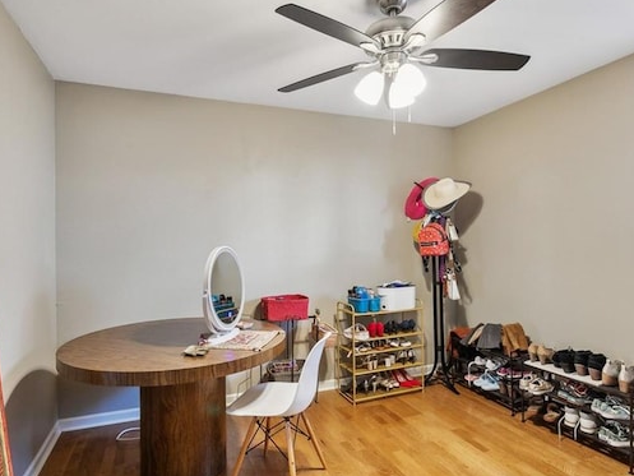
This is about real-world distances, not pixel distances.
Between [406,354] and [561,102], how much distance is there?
92.7 inches

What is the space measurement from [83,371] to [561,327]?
123 inches

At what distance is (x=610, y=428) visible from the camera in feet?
7.70

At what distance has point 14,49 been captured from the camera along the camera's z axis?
77.7 inches

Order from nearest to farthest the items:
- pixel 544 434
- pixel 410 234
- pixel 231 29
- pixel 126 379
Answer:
1. pixel 126 379
2. pixel 231 29
3. pixel 544 434
4. pixel 410 234

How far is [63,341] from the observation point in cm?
267

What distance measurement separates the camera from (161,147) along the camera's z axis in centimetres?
294

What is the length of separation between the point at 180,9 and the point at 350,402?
2.94m

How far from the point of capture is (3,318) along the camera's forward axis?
1799 mm

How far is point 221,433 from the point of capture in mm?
2162

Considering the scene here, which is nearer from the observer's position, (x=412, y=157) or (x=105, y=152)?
(x=105, y=152)

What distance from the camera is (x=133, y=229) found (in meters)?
2.85

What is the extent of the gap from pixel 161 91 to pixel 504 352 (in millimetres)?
3379

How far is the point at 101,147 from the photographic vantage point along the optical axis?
2782 millimetres

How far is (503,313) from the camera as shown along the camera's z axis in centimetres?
339

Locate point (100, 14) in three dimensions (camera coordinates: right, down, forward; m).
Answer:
(-1.09, -1.12, 1.92)

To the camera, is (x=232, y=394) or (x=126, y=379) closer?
(x=126, y=379)

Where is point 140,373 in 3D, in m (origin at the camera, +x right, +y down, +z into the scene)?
(-0.73, 0.56, 1.57)

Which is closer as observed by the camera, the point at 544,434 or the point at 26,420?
the point at 26,420

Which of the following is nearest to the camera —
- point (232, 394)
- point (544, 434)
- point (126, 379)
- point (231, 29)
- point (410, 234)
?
point (126, 379)

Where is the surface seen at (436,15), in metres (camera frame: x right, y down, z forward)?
(0.46, -0.85, 1.46)

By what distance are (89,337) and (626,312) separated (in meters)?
3.33

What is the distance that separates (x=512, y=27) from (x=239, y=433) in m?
3.04
